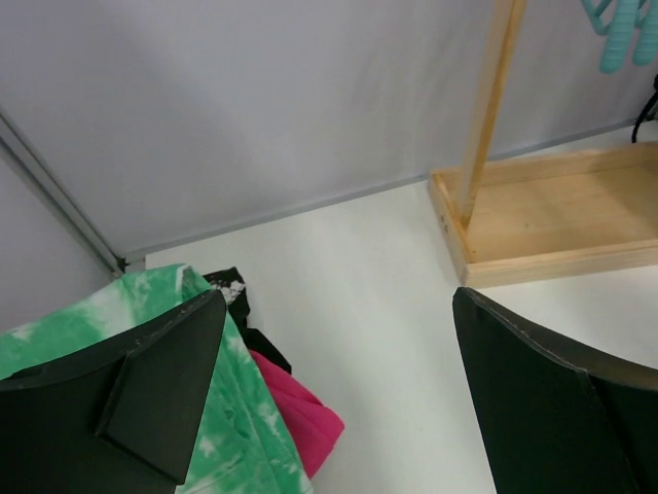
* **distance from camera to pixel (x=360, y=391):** 54.9 centimeters
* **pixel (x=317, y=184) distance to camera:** 76.7 centimeters
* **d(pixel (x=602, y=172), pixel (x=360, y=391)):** 63.5 centimeters
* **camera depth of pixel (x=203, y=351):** 12.8 centimeters
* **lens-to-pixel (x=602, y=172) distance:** 77.2 centimeters
